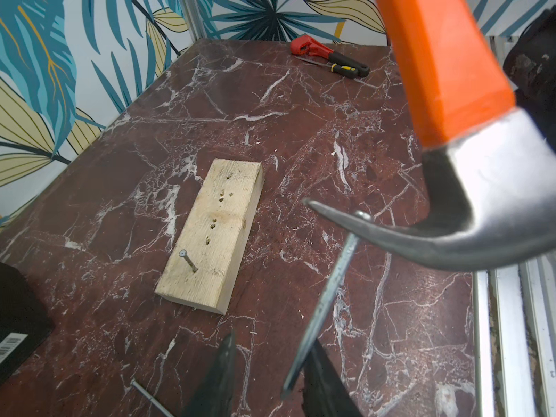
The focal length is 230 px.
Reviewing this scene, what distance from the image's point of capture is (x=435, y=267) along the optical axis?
0.072 metres

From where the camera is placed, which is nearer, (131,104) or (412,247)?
(412,247)

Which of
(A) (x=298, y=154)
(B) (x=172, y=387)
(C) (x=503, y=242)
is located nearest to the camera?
(C) (x=503, y=242)

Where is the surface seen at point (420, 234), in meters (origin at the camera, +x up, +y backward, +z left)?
(-0.007, -0.073, -0.043)

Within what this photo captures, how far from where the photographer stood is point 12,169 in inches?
16.41

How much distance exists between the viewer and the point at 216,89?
21.61 inches

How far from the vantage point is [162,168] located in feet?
1.414

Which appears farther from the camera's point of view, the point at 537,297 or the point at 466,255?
the point at 537,297

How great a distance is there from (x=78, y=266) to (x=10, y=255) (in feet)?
0.457

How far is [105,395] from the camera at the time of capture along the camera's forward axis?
9.93 inches

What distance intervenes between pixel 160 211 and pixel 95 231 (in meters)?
0.110

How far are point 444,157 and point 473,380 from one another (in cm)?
26.8

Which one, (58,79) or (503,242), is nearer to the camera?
(503,242)

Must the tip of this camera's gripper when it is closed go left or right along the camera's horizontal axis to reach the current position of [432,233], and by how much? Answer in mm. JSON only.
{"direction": "right", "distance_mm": 51}

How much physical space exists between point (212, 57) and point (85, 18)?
277mm

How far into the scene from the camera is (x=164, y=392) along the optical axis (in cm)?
24.9

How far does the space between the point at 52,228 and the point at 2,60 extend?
0.280 meters

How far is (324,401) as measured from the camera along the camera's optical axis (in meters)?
0.063

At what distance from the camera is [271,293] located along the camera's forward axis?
293 millimetres

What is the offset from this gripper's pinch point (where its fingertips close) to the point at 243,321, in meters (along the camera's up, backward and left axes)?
(-0.076, -0.183, 0.037)

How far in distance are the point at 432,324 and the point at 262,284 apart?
190mm

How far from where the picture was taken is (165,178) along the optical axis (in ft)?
1.369

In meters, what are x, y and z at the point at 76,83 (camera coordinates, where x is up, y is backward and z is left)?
(0.251, -0.483, 0.432)

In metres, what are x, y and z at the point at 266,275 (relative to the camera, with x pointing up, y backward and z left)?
(-0.081, -0.305, 0.015)

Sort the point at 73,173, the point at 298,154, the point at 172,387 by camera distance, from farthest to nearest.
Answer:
1. the point at 73,173
2. the point at 298,154
3. the point at 172,387

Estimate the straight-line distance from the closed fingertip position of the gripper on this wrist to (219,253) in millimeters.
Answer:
201

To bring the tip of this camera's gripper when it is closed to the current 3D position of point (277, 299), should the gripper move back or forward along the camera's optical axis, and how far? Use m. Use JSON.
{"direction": "forward", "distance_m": 0.193}
